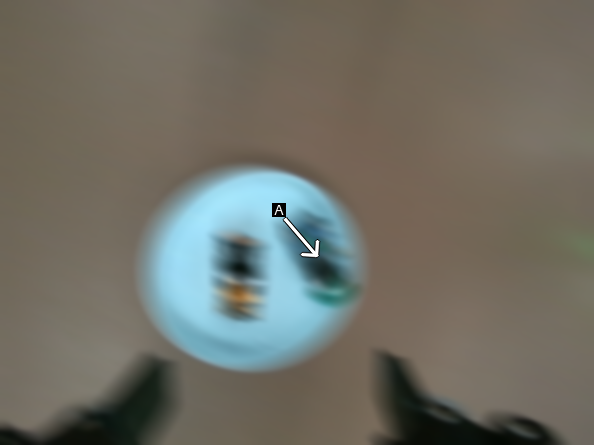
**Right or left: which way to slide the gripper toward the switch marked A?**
right

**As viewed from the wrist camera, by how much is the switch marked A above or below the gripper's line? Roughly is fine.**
up by 1 in

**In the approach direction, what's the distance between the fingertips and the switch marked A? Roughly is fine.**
roughly 6 in

